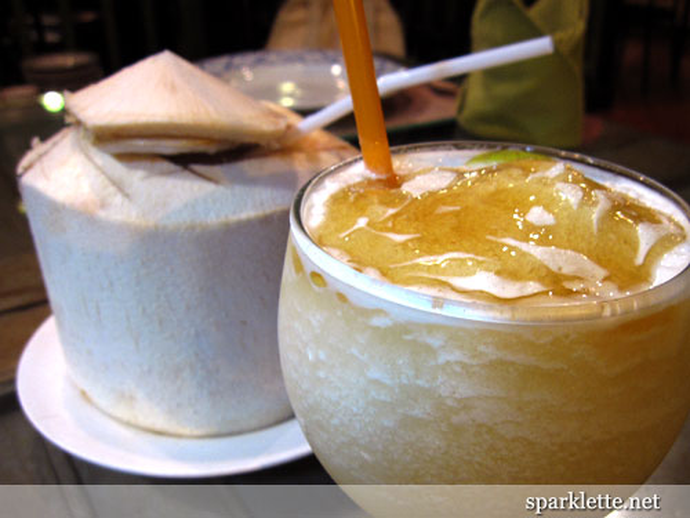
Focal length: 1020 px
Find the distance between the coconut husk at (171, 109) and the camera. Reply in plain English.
Roughly 0.364 m.
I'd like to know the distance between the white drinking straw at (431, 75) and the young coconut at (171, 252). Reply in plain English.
I'd say 0.109 m.
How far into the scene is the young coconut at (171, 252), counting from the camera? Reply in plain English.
I'd estimate 0.357 m.
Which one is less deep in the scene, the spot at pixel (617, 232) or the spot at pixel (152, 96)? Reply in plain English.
The spot at pixel (617, 232) is closer.
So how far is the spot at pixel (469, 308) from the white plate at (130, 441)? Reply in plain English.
Estimated: 0.172 m.
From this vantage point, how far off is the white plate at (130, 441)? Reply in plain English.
The camera is 0.384 m from the white plate at (130, 441).
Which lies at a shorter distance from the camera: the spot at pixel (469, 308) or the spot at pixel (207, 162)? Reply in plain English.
Should be the spot at pixel (469, 308).
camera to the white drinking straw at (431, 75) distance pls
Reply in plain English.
Close to 0.350 m.
